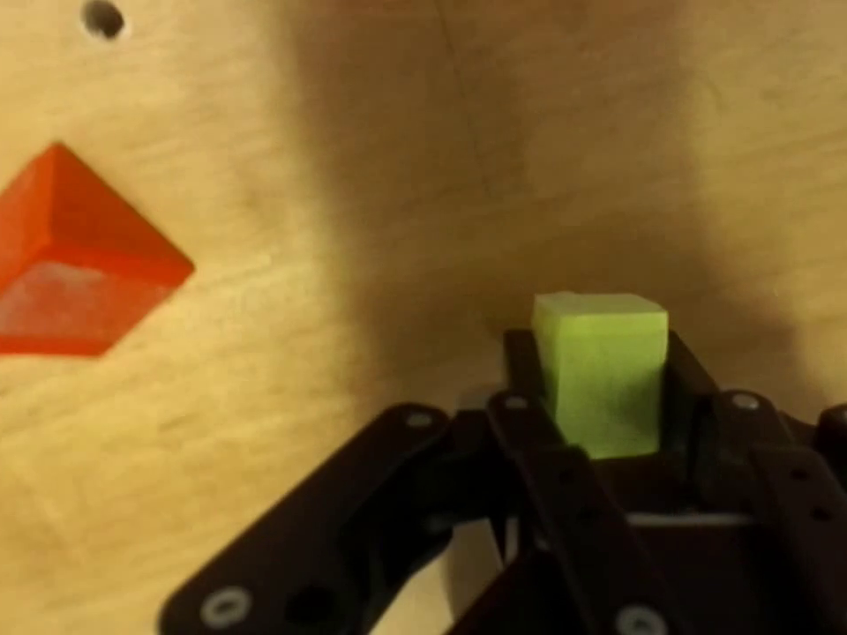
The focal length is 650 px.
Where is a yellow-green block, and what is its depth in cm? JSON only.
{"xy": [601, 333], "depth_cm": 14.8}
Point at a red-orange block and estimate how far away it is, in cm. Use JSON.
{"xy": [63, 267], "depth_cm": 14.1}
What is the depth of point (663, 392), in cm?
15.2
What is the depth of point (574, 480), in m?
0.095
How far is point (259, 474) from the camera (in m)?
0.201
